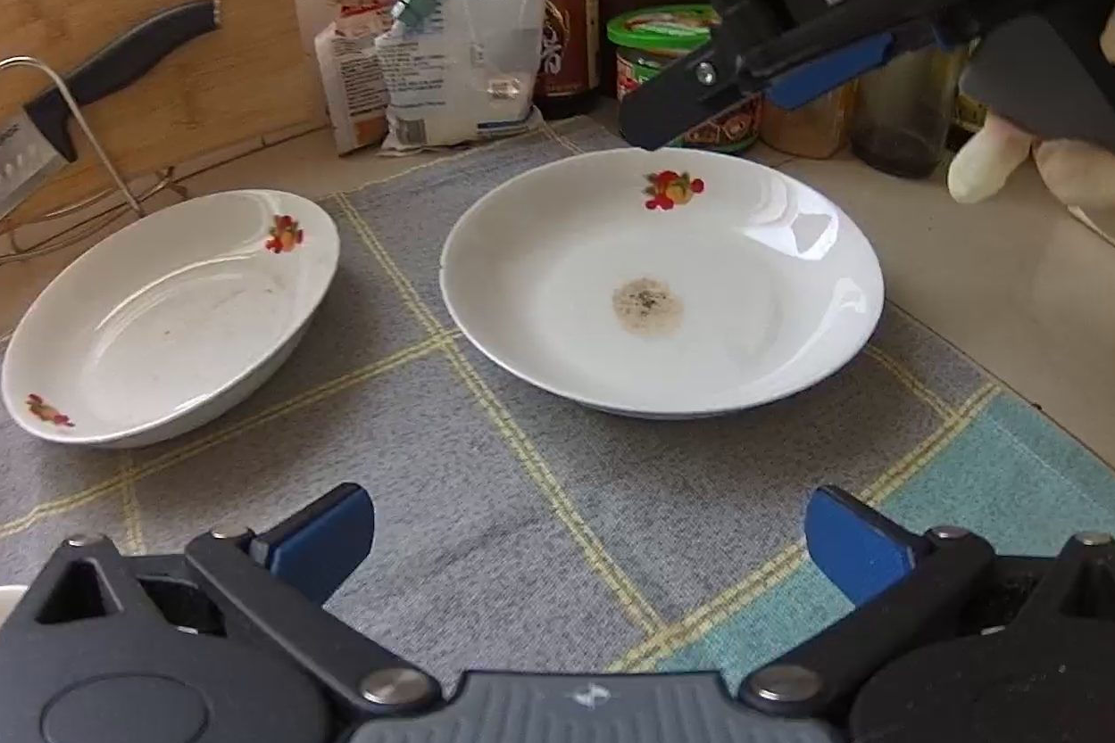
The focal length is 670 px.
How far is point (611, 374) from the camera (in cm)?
26.0
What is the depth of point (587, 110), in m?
0.469
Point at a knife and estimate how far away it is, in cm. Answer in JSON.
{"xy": [35, 145], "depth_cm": 27.4}
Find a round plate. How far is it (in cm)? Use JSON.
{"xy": [669, 283], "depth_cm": 29.9}
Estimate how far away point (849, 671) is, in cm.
6.3
